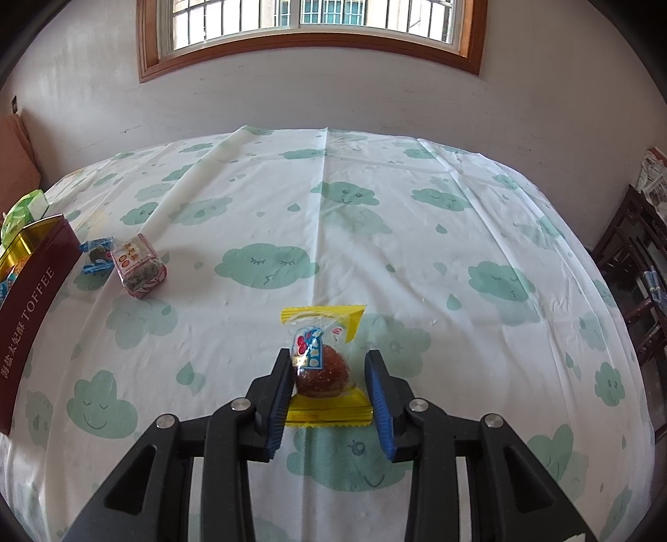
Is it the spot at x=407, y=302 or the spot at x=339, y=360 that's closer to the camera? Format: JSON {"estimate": "spot at x=339, y=360"}
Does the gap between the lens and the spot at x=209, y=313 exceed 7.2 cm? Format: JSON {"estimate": true}
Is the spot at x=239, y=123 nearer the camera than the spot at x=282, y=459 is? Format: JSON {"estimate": false}
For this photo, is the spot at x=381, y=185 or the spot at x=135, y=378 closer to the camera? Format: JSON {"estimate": "spot at x=135, y=378"}
